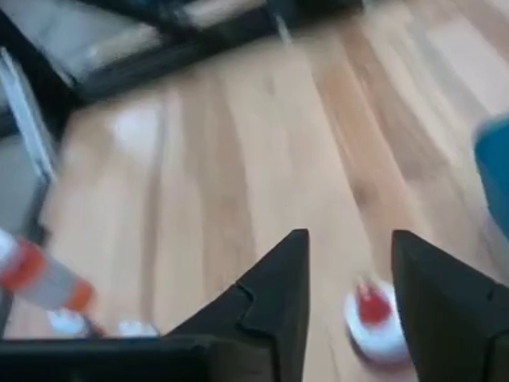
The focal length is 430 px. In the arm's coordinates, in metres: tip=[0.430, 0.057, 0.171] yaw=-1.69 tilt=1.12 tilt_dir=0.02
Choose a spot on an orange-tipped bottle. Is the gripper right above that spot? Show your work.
Orange-tipped bottle: at (9, 259)
Where the gripper would land: below the image
Offset right in the image ≈ -0.260 m
Offset up in the image ≈ 0.097 m
Image right, in the arm's axes = (cos(yaw), sin(yaw)) = (cos(-1.69), sin(-1.69)) = (-0.119, -0.993)
Image up, in the arm's axes = (-sin(yaw), cos(yaw)) = (0.993, -0.119)
Move = offset right × image right + offset up × image up = -0.260 × (-0.119, -0.993) + 0.097 × (0.993, -0.119) = (0.127, 0.247) m
New position = tip + move = (0.430, 0.057) + (0.127, 0.247) = (0.557, 0.304) m
Distance to move = √(0.127² + 0.247²) = 0.278 m
Lined up (within 0.02 m)? 0.278 ≥ 0.02, so no
